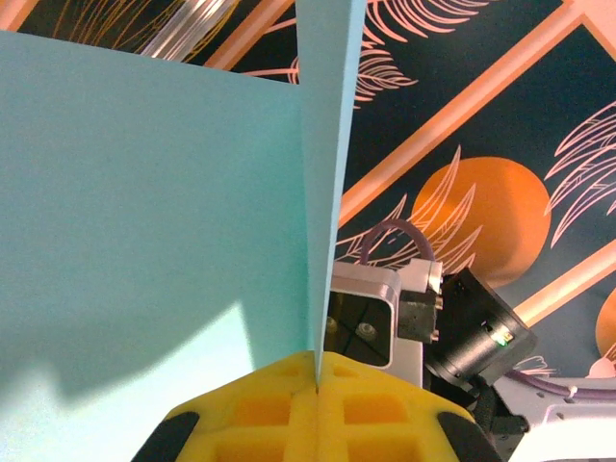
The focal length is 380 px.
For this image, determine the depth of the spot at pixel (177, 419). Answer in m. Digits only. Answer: 0.063
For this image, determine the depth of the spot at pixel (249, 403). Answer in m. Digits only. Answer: 0.072
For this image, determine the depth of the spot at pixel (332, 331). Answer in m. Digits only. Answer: 0.186
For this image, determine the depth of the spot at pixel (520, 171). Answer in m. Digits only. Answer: 0.615
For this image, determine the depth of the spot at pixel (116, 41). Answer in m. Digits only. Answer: 0.617
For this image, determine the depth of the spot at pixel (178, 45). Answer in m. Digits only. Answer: 0.688
